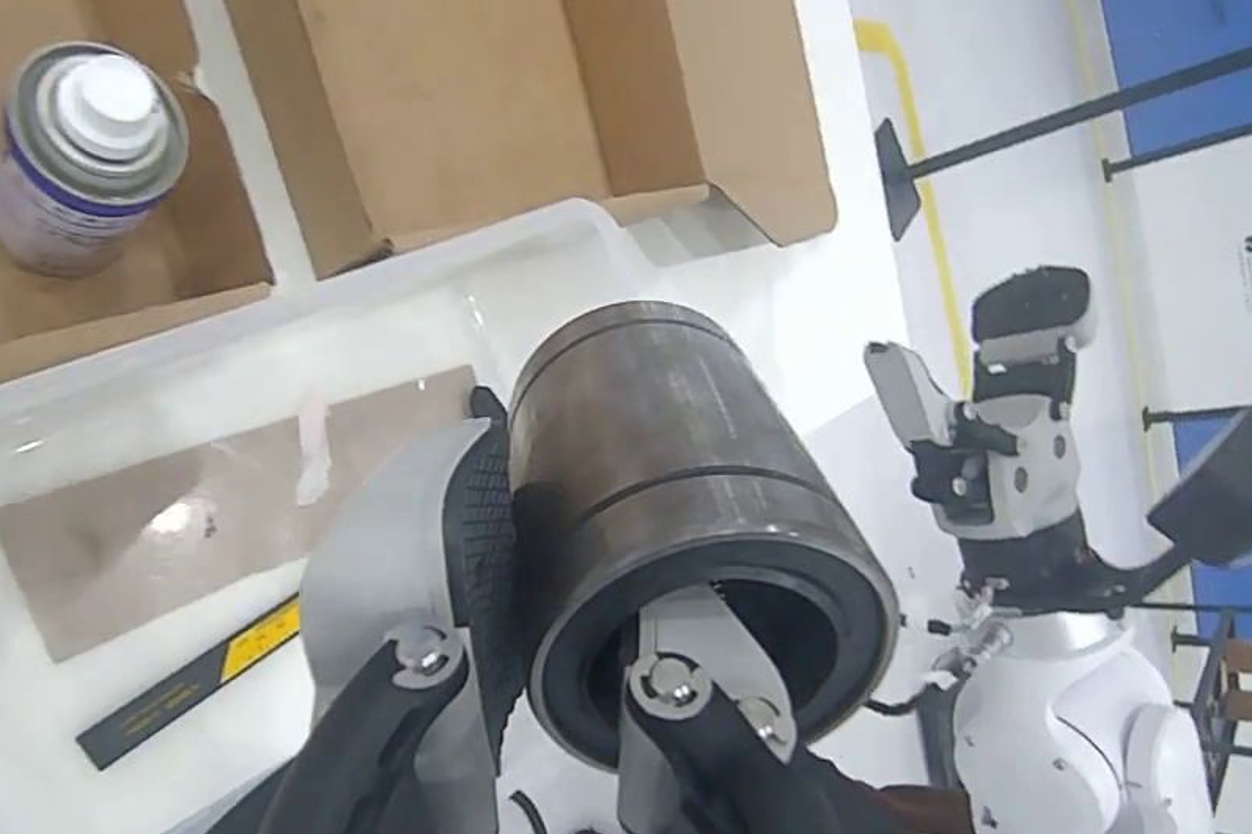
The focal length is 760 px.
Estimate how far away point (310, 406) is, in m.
0.331
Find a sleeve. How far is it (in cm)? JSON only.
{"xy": [670, 471], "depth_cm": 11.3}
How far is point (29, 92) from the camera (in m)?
0.186
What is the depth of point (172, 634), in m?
0.294
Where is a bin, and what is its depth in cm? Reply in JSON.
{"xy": [104, 362], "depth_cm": 19.6}
